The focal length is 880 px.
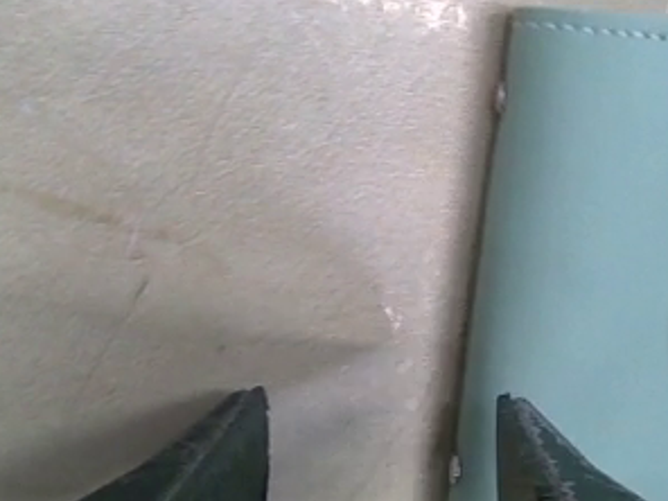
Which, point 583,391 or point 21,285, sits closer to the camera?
point 21,285

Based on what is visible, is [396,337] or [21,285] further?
[396,337]

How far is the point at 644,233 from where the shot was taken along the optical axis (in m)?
0.156

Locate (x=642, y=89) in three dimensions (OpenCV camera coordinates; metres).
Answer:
(0.054, -0.028, 0.149)

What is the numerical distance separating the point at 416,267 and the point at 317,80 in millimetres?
40

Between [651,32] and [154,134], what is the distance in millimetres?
85

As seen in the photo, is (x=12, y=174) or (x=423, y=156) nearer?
(x=12, y=174)

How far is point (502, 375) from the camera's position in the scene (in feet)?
0.540

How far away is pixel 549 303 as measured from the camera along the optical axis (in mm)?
160

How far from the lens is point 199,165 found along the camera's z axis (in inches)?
5.56

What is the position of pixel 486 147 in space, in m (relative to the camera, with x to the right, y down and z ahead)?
(0.028, -0.019, 0.161)

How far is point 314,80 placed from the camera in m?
0.145

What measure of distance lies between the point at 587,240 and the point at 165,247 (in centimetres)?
7.3

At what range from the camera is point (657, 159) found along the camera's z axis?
152 mm

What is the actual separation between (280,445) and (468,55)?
7.8 centimetres

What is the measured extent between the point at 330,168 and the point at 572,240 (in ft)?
0.149

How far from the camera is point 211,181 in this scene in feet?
0.468

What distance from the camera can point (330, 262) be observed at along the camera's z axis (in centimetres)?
15.5

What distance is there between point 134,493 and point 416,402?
0.264ft

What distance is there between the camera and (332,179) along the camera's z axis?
0.495ft

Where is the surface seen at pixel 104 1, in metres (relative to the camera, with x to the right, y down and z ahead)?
(-0.032, -0.035, 0.129)
